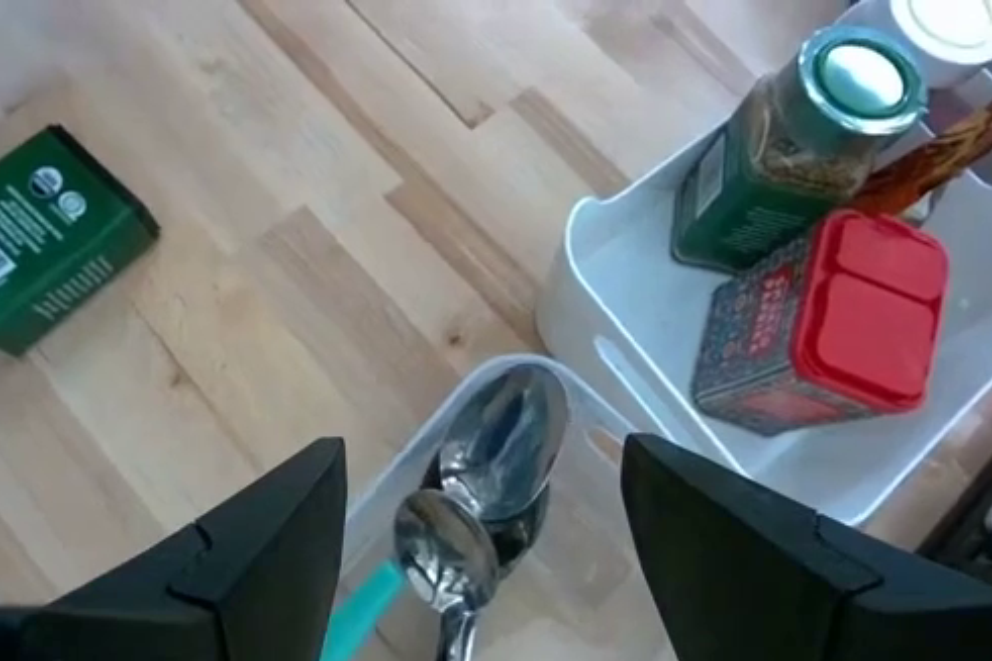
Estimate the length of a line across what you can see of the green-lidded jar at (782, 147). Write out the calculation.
Actual span ≈ 5.2 cm
Opposite edges: (737, 108), (845, 201)
Span in pixels = √((845 − 737)² + (201 − 108)²) = 143 px
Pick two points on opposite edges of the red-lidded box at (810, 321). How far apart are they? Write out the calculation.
Actual span ≈ 9.1 cm
Opposite edges: (712, 302), (934, 347)
Span in pixels = √((934 − 712)² + (347 − 302)²) = 227 px
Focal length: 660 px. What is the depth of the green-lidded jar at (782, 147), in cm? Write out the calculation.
Distance from the camera = focal length × actual span ÷ span in pixels = 660 × 5.2 ÷ 143 = 24.0 cm
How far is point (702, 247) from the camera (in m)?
0.29
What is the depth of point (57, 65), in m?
0.31
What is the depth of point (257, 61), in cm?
32.2
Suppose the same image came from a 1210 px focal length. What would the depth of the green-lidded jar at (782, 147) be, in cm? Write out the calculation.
Distance from the camera = focal length × actual span ÷ span in pixels = 1210 × 5.2 ÷ 143 = 44.0 cm
